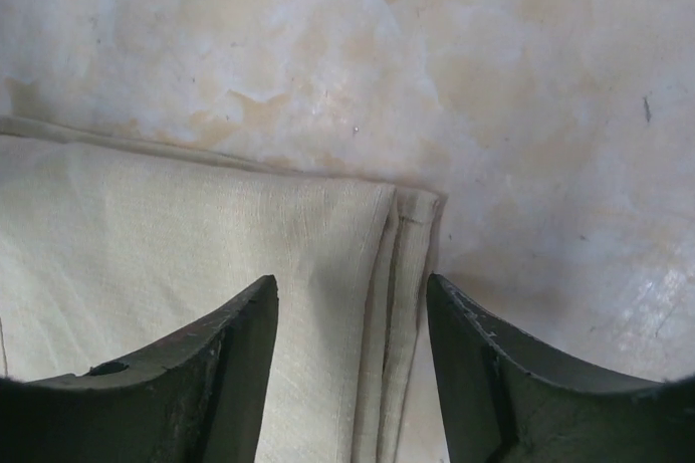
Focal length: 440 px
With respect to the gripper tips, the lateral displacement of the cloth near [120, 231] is 10.9 cm left.
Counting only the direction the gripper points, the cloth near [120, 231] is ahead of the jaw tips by 4.6 cm.
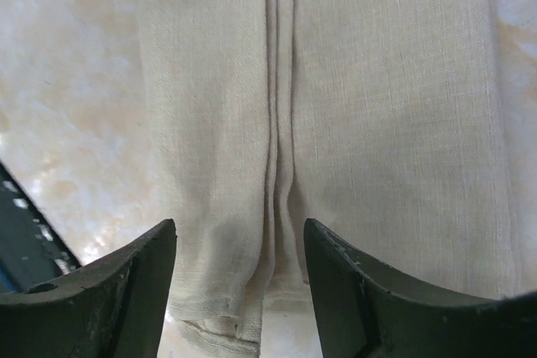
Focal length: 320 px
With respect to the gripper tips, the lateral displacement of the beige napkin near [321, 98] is 4.0 cm right.
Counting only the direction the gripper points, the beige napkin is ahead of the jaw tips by 5.2 cm.
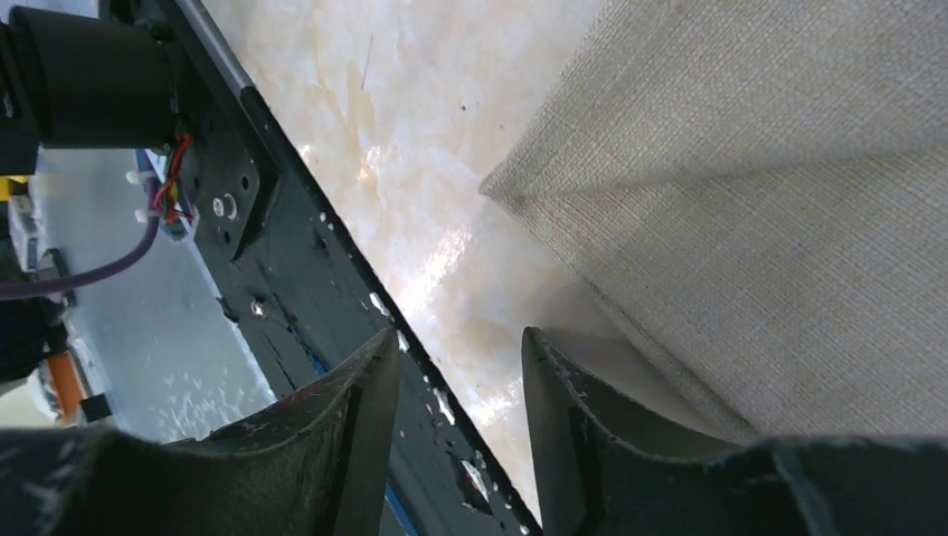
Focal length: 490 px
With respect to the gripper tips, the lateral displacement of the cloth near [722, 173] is 5.9 cm right.
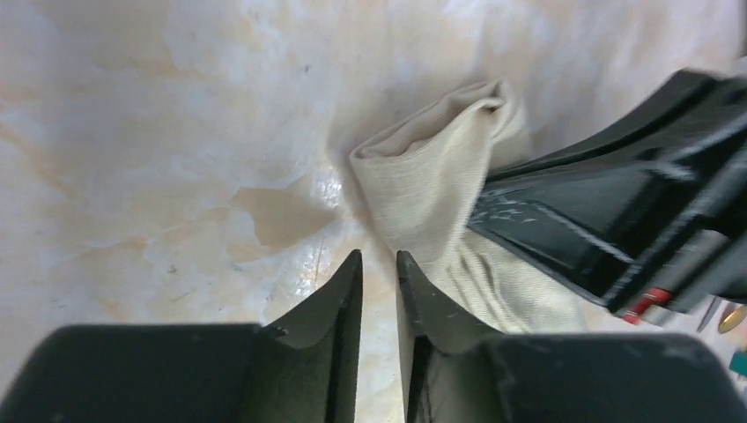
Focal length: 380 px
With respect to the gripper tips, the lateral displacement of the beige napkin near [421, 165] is 1.7 cm right.
